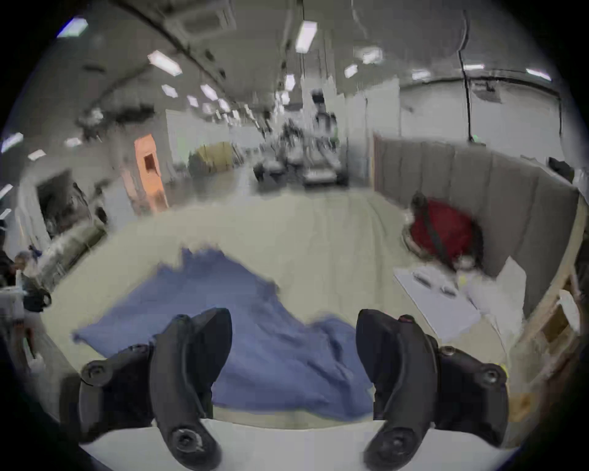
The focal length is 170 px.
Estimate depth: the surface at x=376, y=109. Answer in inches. Approx. 84.1 in
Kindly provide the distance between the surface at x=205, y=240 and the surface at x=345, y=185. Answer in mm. Approx. 2273 mm
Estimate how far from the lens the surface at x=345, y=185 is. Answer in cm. Approx. 247.7 cm
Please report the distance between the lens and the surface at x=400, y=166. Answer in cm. Approx. 69.8 cm
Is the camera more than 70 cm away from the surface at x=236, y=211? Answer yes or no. Yes
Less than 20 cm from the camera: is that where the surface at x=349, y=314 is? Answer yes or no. No
